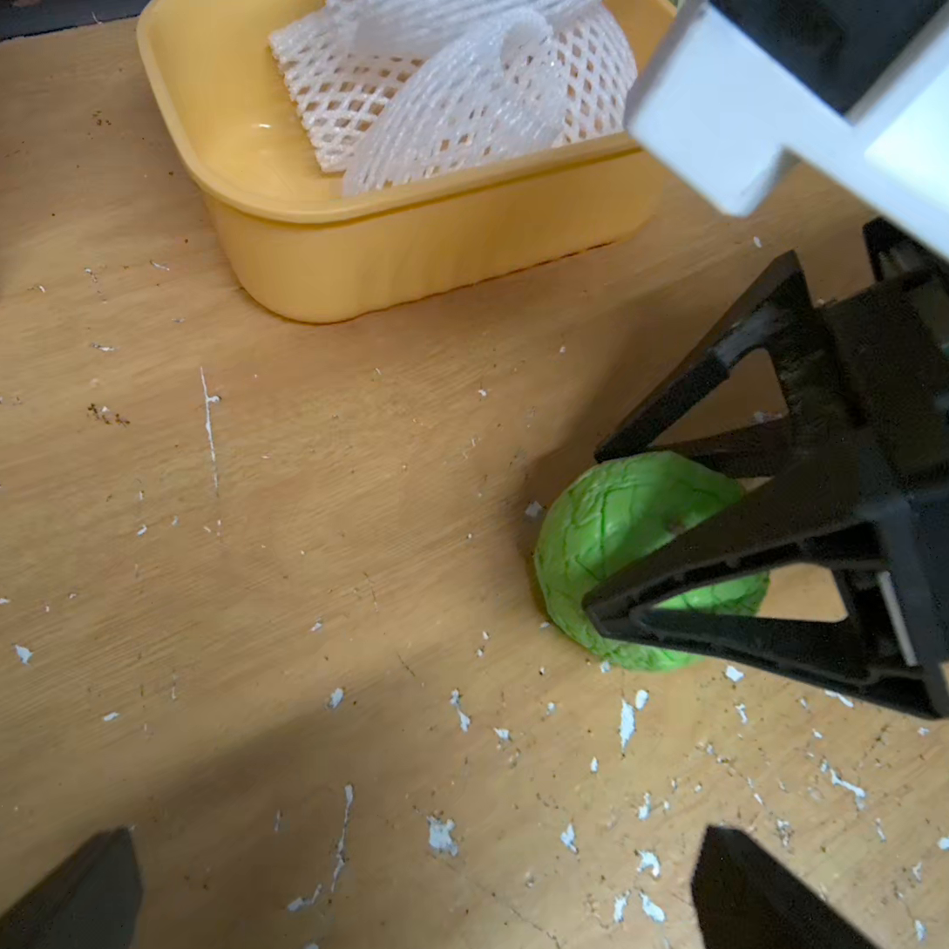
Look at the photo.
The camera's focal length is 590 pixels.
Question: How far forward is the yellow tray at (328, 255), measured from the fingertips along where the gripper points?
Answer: The yellow tray at (328, 255): 188 millimetres.

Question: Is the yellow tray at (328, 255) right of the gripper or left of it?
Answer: Easy: left.

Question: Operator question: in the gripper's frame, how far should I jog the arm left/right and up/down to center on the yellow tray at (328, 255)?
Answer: Move the gripper 30 millimetres to the left and 74 millimetres up.

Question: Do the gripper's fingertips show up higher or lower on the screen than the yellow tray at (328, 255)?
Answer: In the camera image, the gripper's fingertips appear lower than the yellow tray at (328, 255).

